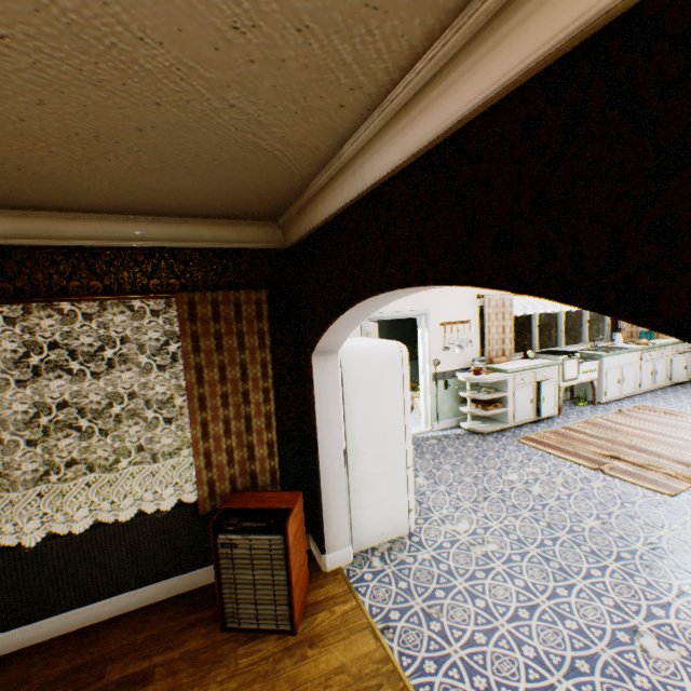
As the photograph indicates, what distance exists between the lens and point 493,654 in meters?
2.36

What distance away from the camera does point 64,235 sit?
2514 millimetres

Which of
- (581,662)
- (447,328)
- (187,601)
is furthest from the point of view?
(447,328)

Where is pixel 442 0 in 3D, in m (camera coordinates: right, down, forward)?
(0.26, -0.91, 0.91)

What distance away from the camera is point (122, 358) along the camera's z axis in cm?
2806

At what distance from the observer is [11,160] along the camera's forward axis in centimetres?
164

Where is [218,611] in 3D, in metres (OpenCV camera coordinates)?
(-1.04, 2.19, 2.84)

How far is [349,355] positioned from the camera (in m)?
3.27

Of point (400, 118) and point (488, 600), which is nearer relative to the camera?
point (400, 118)

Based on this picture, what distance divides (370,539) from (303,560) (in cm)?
87

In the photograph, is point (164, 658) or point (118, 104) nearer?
point (118, 104)

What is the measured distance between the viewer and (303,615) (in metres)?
2.75

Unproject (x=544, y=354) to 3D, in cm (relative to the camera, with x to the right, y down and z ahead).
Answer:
(414, 19, 718)

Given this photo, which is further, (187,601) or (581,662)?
(187,601)

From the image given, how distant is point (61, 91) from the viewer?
1179mm

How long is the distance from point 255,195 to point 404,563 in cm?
340

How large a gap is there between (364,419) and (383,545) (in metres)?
1.33

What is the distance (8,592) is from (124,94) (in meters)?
3.50

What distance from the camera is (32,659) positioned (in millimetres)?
2527

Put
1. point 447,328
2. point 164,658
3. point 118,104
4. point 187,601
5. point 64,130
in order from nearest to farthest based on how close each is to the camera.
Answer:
point 118,104 < point 64,130 < point 164,658 < point 187,601 < point 447,328

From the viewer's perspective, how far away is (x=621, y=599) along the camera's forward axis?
2.73m

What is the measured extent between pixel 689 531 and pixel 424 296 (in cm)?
442

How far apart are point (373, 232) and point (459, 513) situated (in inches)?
139
